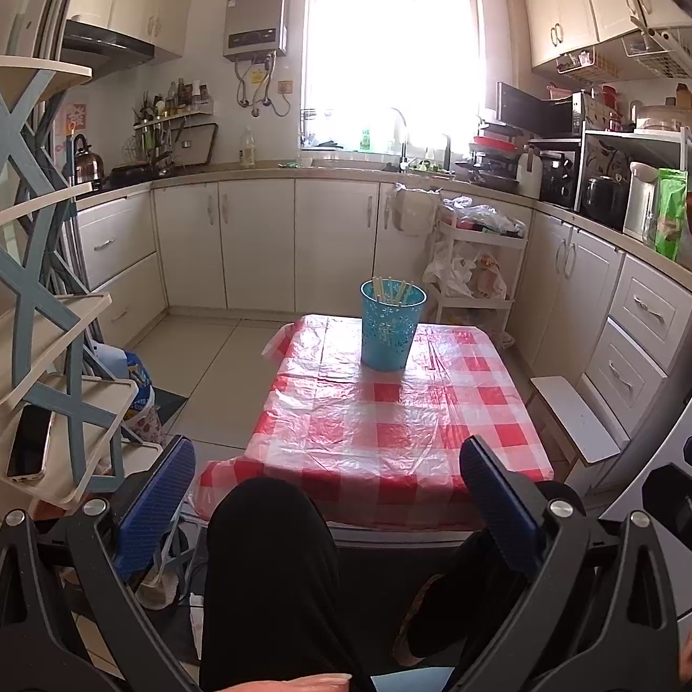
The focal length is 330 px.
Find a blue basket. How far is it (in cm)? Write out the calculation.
Location: (388, 328)
Opposite edges: (362, 324), (415, 330)
Span in pixels = √((415 − 362)² + (330 − 324)²) = 53 px
Actual span ≈ 10.6 cm
Depth = focal length × actual span ÷ span in pixels = 330 × 10.6 ÷ 53 = 66.0 cm
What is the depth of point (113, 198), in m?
1.087
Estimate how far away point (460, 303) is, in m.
1.248
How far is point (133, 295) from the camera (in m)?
1.375
